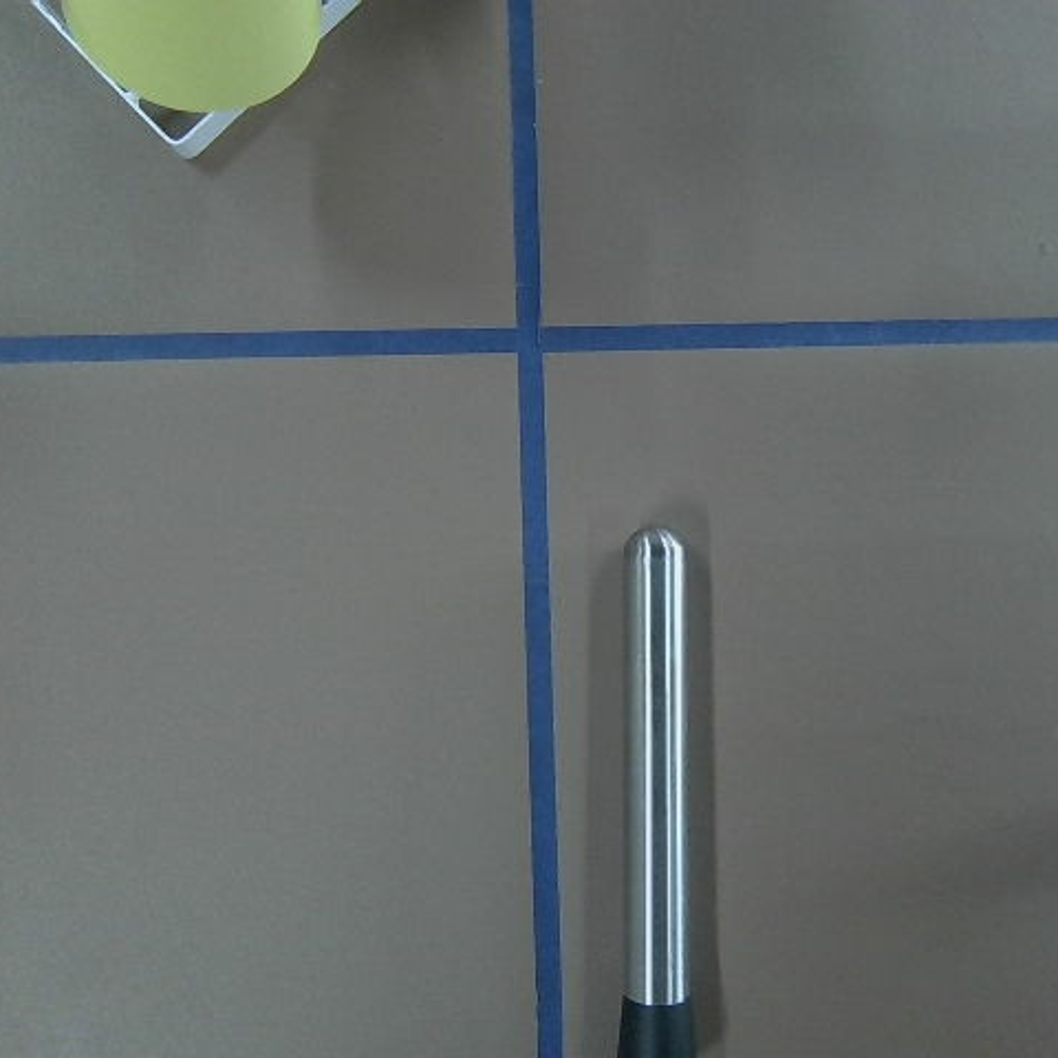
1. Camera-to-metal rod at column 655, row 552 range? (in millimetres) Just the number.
379
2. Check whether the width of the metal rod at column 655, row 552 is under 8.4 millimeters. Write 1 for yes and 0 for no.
0
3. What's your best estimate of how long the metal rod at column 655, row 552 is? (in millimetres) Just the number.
172
